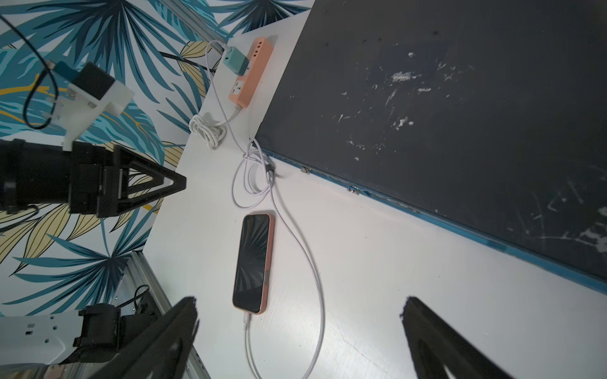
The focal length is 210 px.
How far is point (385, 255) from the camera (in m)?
0.254
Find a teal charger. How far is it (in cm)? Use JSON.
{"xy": [235, 59], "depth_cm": 49.3}
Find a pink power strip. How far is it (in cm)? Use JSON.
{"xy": [245, 86], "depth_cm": 50.8}
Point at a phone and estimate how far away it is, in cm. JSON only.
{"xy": [249, 297], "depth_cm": 34.7}
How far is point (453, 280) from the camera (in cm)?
21.1
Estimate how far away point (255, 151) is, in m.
0.457
